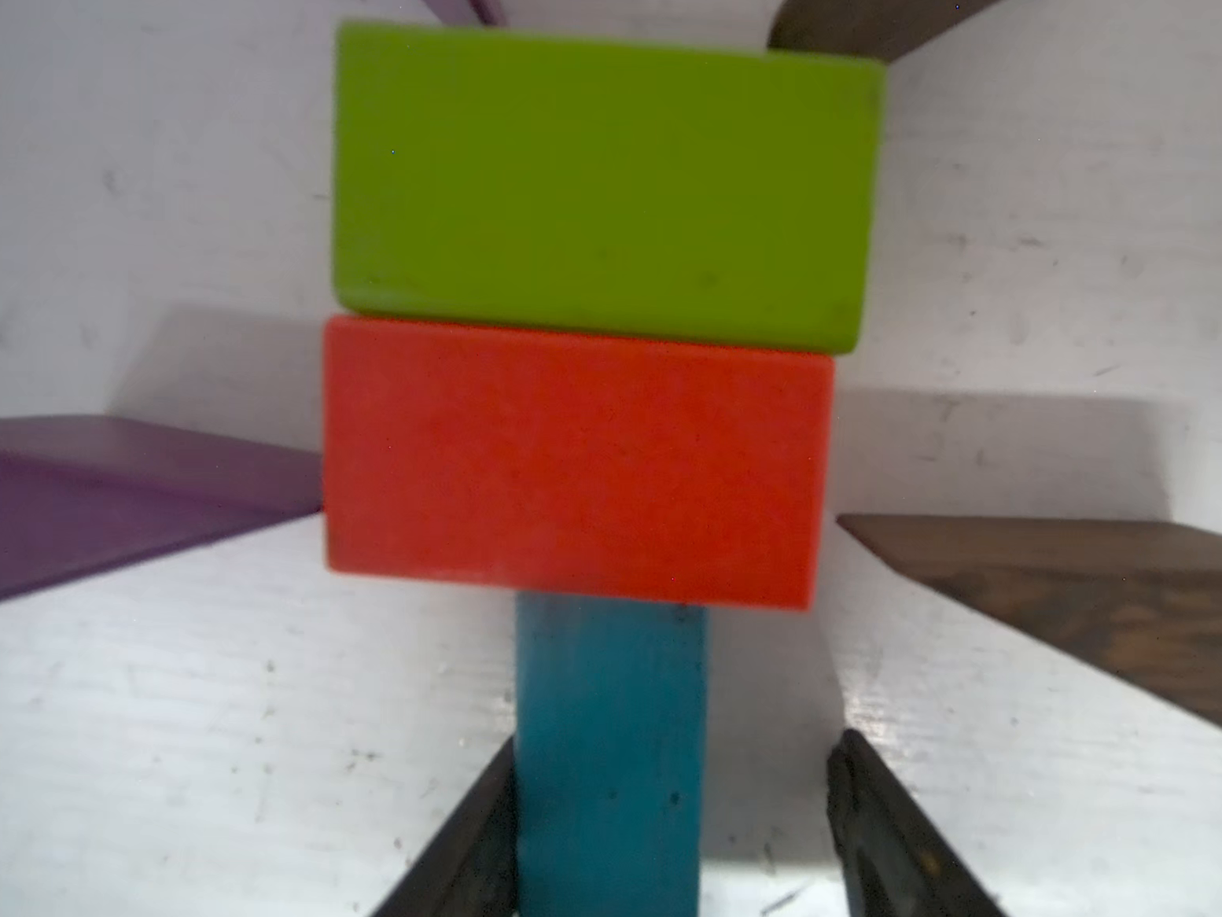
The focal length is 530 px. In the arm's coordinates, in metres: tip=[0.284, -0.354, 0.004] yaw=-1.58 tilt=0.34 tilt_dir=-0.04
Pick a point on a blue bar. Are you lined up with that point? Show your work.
Blue bar: at (609, 771)
Where the gripper would land: (679, 755)
Error right in the picture ≈ -0.010 m
Error up in the picture ≈ 0.010 m, after correcting for the viewing angle (in raw pixels, the point is below the landing spot)
Picture right, in the arm's axes = (cos(yaw), sin(yaw)) = (cos(-1.58), sin(-1.58)) = (-0.009, -1.000)
Picture up, in the arm's axes = (-sin(yaw), cos(yaw)) = (1.000, -0.009)
Move = error right × picture right + error up × picture up = -0.010 × (-0.009, -1.000) + 0.010 × (1.000, -0.009) = (0.010, 0.010) m
Goal = tip + move = (0.284, -0.354) + (0.010, 0.010) = (0.294, -0.344) m
Distance to move = √(0.010² + 0.010²) = 0.014 m
Lined up (within 0.02 m)? 0.014 < 0.02, so yes
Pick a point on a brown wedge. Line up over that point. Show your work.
Brown wedge: at (1194, 639)
Where the gripper would land: (679, 755)
Error right in the picture ≈ 0.054 m
Error up in the picture ≈ 0.036 m
Picture right, in the arm's axes = (cos(yaw), sin(yaw)) = (cos(-1.58), sin(-1.58)) = (-0.009, -1.000)
Picture up, in the arm's axes = (-sin(yaw), cos(yaw)) = (1.000, -0.009)
Move = error right × picture right + error up × picture up = 0.054 × (-0.009, -1.000) + 0.036 × (1.000, -0.009) = (0.036, -0.054) m
Goal = tip + move = (0.284, -0.354) + (0.036, -0.054) = (0.320, -0.408) m
Distance to move = √(0.036² + (-0.054)²) = 0.065 m
Lined up before the move (within 0.02 m)? 0.065 ≥ 0.02, so no
